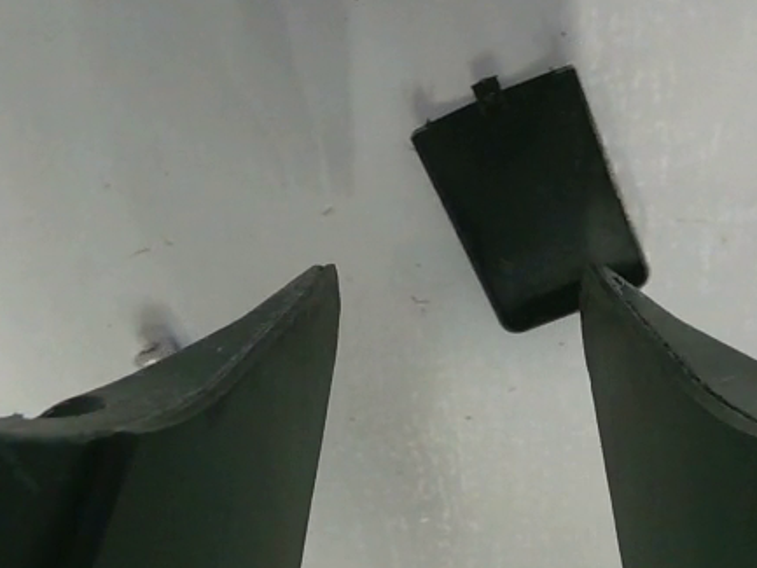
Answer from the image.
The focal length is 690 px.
Operator: From this photo, how wide is the black plastic cover plate at pixel [516, 165]?
Options: 10 cm | 6 cm | 2 cm | 4 cm
Robot: 4 cm
